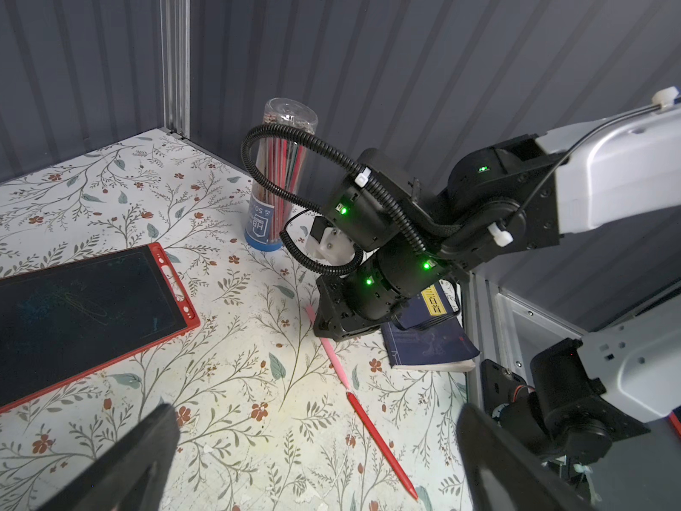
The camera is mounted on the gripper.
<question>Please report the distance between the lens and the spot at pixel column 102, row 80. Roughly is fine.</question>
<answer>Close to 0.45 m.</answer>
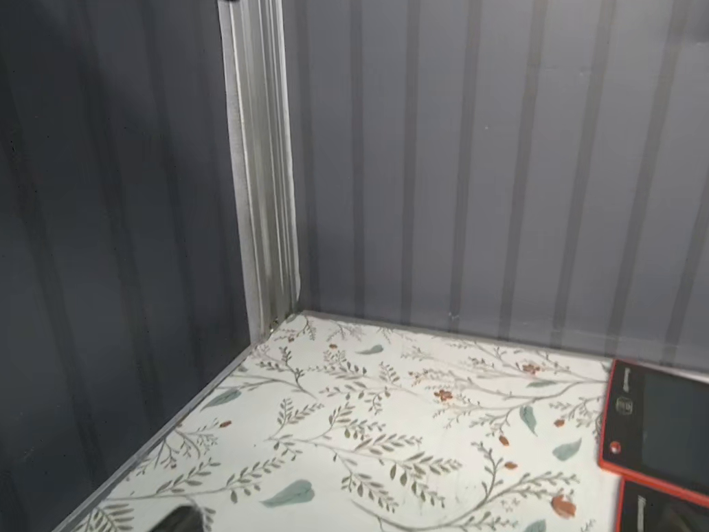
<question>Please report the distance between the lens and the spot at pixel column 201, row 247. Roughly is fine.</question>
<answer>Close to 0.46 m.</answer>
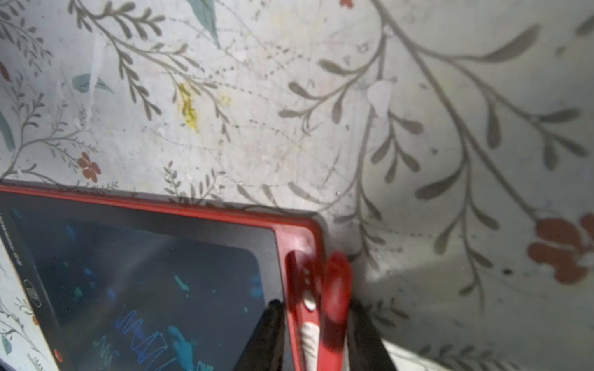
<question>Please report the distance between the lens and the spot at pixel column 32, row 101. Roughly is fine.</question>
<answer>Close to 0.14 m.</answer>
